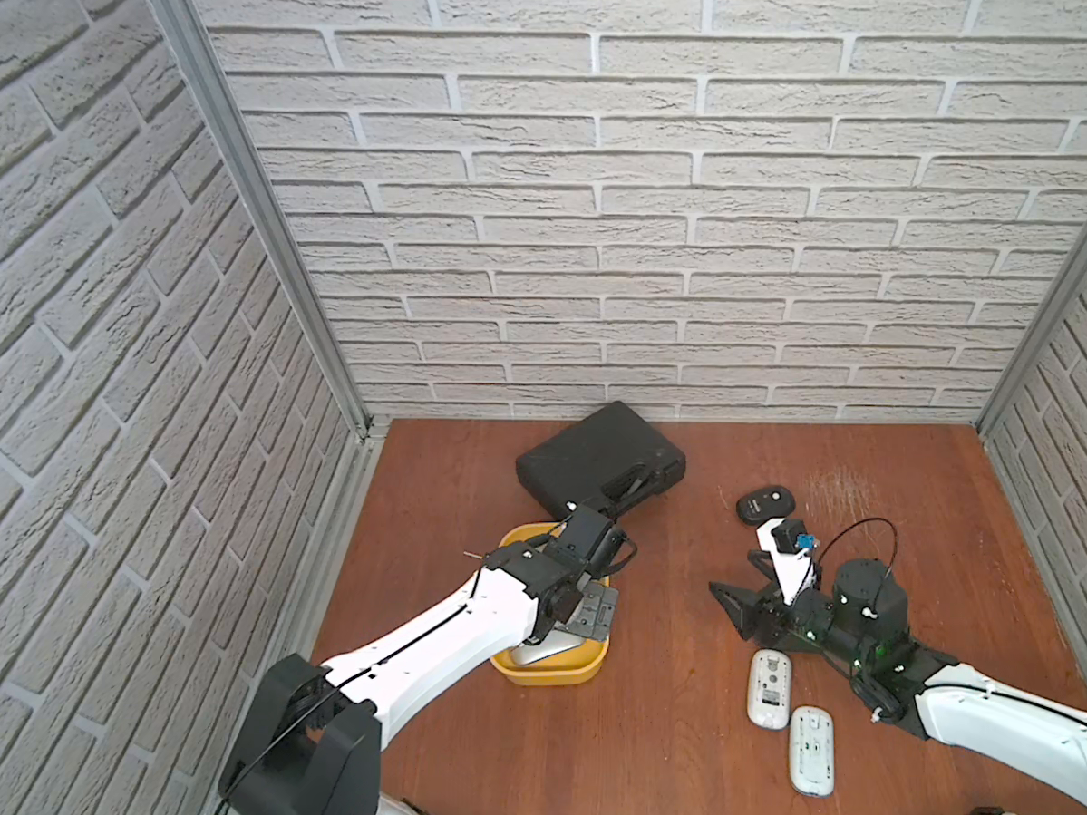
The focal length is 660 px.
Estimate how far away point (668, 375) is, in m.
1.190
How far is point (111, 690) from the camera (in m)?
0.686
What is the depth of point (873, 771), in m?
0.846
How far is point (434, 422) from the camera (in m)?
1.245
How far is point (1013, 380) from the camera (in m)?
1.153
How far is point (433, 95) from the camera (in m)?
0.832
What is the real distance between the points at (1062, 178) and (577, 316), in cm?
73.0
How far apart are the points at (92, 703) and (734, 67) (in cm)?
100.1
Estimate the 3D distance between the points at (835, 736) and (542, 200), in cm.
83.9
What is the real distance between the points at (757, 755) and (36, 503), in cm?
81.7
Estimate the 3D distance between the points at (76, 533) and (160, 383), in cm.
19.6
